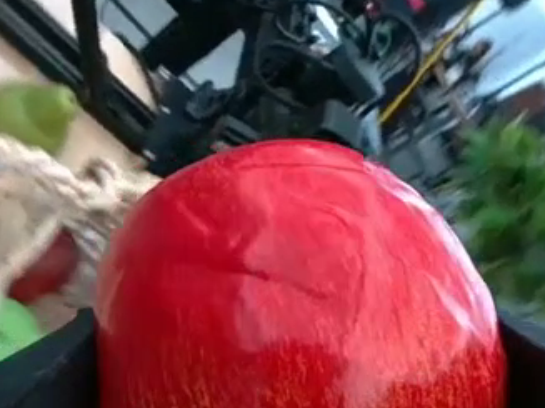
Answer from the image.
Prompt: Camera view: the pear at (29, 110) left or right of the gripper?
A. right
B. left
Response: B

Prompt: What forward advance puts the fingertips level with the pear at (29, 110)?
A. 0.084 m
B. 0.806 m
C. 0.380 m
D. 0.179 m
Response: C

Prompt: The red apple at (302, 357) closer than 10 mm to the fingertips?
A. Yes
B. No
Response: B

